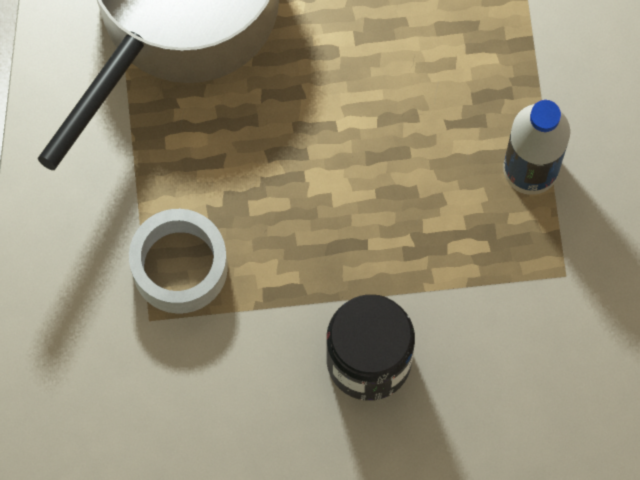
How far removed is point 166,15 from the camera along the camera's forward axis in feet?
9.052

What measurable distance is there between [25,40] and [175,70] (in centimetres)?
17.8

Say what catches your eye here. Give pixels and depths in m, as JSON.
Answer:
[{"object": "jar", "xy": [369, 347], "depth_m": 2.544}]

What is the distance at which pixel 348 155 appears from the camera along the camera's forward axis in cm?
272.2

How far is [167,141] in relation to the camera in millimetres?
2726

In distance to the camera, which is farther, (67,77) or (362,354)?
(67,77)

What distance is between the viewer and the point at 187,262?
2.692 metres

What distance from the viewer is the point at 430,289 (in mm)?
2683

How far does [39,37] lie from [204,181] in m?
0.243

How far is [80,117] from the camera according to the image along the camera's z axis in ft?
8.505

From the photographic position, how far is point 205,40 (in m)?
2.751

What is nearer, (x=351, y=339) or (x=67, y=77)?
(x=351, y=339)

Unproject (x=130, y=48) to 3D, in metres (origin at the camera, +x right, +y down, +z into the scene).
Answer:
(-0.196, -0.198, 2.630)

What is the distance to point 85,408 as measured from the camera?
2.651 meters

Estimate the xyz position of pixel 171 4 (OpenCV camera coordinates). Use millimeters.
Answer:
(-161, -255, 2762)

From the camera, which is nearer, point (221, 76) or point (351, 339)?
point (351, 339)

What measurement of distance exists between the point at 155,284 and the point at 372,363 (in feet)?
0.835

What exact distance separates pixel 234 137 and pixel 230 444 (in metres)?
0.333
